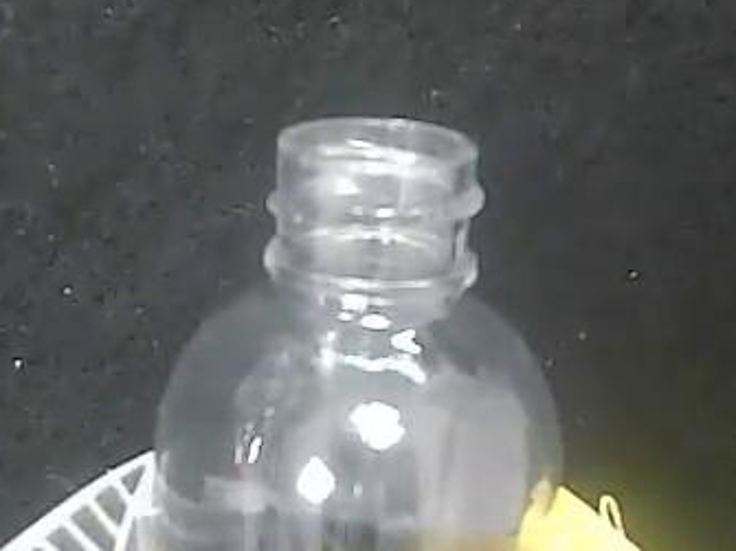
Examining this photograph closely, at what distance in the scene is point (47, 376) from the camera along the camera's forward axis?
5.79 inches

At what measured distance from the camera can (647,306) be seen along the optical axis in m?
0.161

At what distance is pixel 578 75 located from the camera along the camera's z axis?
0.520 ft

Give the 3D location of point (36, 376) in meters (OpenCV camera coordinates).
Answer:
(-0.050, 0.015, 0.147)

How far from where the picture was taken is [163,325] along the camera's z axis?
150 millimetres

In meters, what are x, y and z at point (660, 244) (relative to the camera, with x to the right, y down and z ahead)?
(0.046, -0.005, 0.161)

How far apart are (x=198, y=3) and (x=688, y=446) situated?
0.102m

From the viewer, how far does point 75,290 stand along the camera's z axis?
14.8 cm

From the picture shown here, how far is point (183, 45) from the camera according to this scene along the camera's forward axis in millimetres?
149

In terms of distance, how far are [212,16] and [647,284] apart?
0.078 metres

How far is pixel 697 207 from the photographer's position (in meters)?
0.162

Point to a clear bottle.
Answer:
(361, 361)

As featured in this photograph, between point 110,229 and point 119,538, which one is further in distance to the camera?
point 110,229

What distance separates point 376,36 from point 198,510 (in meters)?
0.080

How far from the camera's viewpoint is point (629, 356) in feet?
0.527

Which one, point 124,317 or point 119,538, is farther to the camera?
point 124,317
